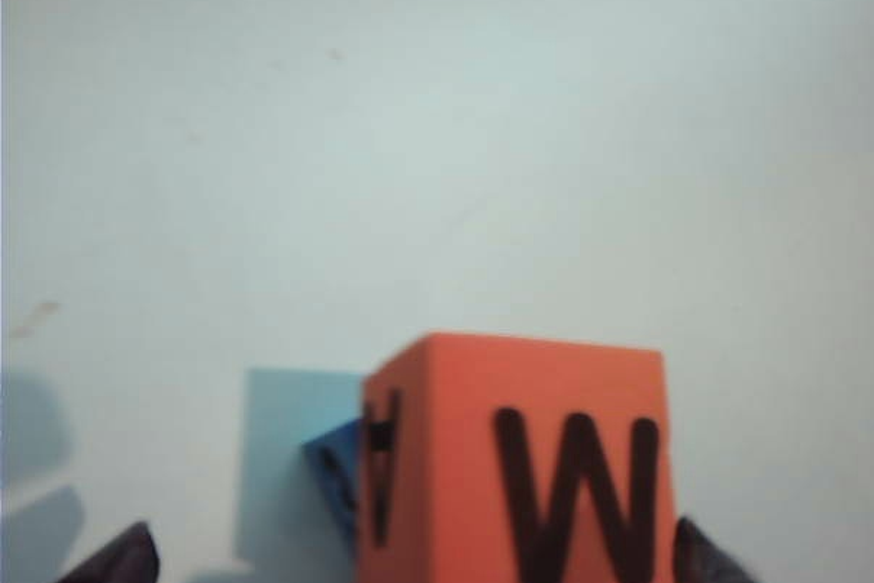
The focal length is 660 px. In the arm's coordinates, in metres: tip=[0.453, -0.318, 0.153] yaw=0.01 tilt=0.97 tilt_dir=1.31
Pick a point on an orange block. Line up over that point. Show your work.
Orange block: at (521, 499)
Where the gripper would land: (296, 554)
Offset right in the image ≈ 0.021 m
Offset up in the image ≈ 0.008 m
Image right, in the arm's axes = (cos(yaw), sin(yaw)) = (cos(0.01), sin(0.01)) = (1.000, 0.010)
Image up, in the arm's axes = (-sin(yaw), cos(yaw)) = (-0.010, 1.000)
Move = offset right × image right + offset up × image up = 0.021 × (1.000, 0.010) + 0.008 × (-0.010, 1.000) = (0.021, 0.008) m
Target = tip + move = (0.453, -0.318) + (0.021, 0.008) = (0.474, -0.310) m
Length of the move = √(0.021² + 0.008²) = 0.022 m
Lined up already (within 0.02 m)? 0.022 ≥ 0.02, so no
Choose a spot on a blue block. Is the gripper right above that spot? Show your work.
Blue block: at (336, 474)
Where the gripper would land: (296, 554)
Offset right in the image ≈ 0.004 m
Offset up in the image ≈ 0.019 m
Image right, in the arm's axes = (cos(yaw), sin(yaw)) = (cos(0.01), sin(0.01)) = (1.000, 0.010)
Image up, in the arm's axes = (-sin(yaw), cos(yaw)) = (-0.010, 1.000)
Move = offset right × image right + offset up × image up = 0.004 × (1.000, 0.010) + 0.019 × (-0.010, 1.000) = (0.004, 0.019) m
Target = tip + move = (0.453, -0.318) + (0.004, 0.019) = (0.457, -0.299) m
Length of the move = √(0.004² + 0.019²) = 0.019 m
Lined up (within 0.02 m)? 0.019 < 0.02, so yes
